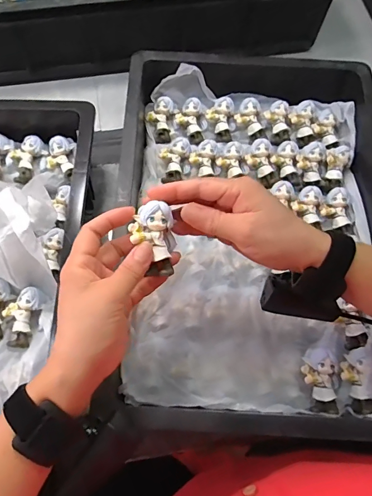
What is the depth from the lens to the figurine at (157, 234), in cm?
31.9
